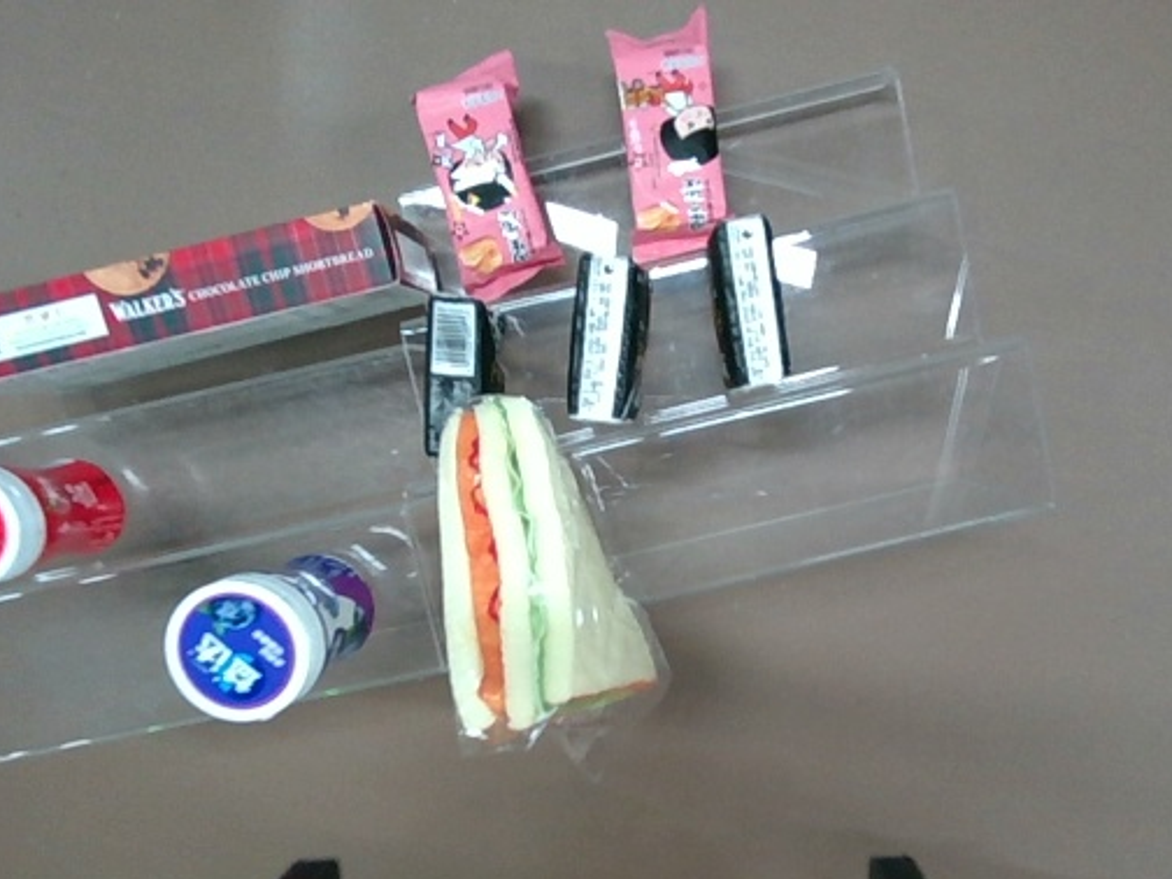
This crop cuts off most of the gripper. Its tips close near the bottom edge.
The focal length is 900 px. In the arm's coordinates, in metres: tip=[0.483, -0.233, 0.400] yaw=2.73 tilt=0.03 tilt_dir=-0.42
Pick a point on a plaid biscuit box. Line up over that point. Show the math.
Plaid biscuit box: at (152, 312)
Where the gripper would land: (681, 561)
Offset right in the image ≈ -0.251 m
Offset up in the image ≈ 0.140 m
Image right, in the arm's axes = (cos(yaw), sin(yaw)) = (cos(2.73), sin(2.73)) = (-0.916, 0.400)
Image up, in the arm's axes = (-sin(yaw), cos(yaw)) = (-0.400, -0.916)
Move = offset right × image right + offset up × image up = -0.251 × (-0.916, 0.400) + 0.140 × (-0.400, -0.916) = (0.174, -0.229) m
Goal = tip + move = (0.483, -0.233) + (0.174, -0.229) = (0.657, -0.462) m
Length of the move = √(0.174² + (-0.229)²) = 0.288 m
Already lined up (within 0.02 m)? 0.288 ≥ 0.02, so no
